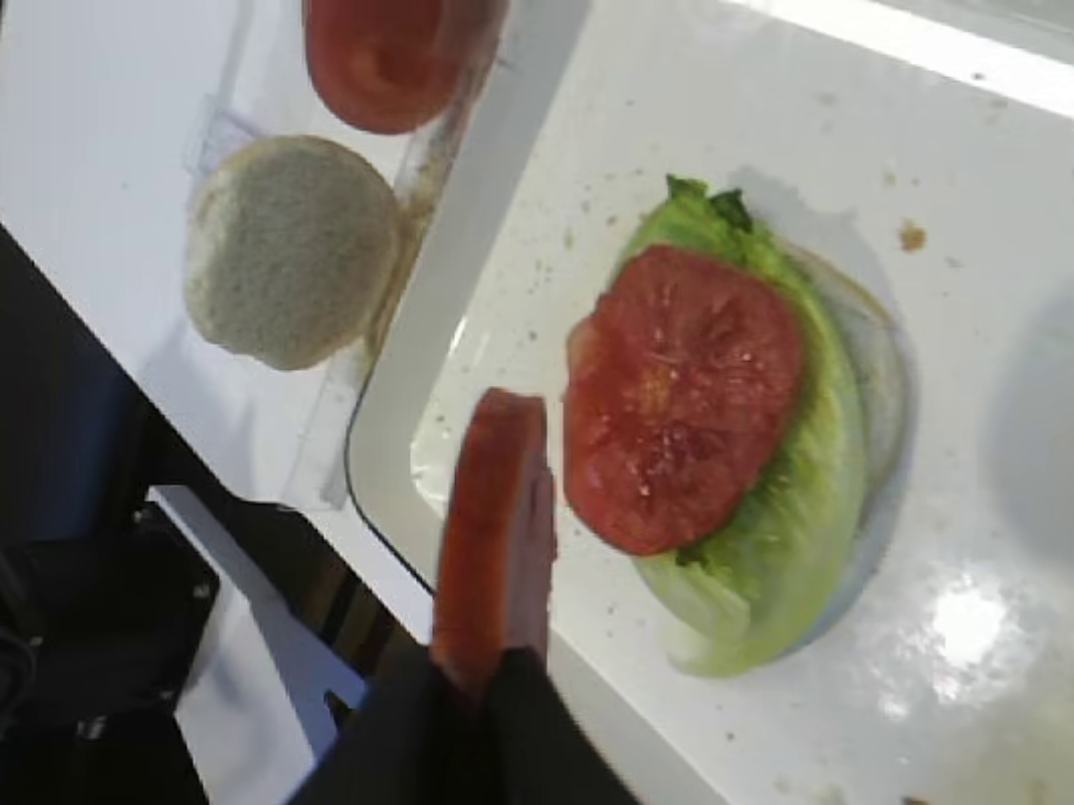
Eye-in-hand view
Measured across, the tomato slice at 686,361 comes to 6.5 centimetres.
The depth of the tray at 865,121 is 25.5 centimetres.
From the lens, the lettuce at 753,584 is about 25.6 centimetres away.
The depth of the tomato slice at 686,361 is 25.1 centimetres.
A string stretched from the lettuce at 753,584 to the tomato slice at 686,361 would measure 6.1 centimetres.
